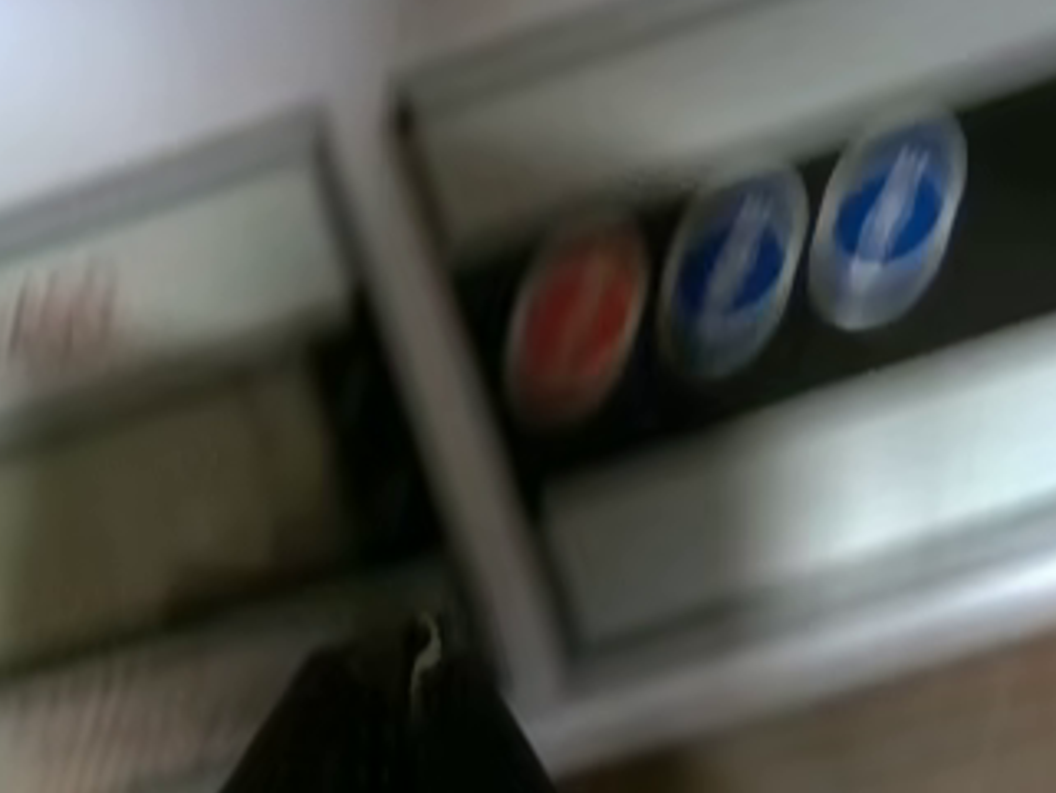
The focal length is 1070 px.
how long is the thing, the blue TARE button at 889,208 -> Somewhere around 19 millimetres.
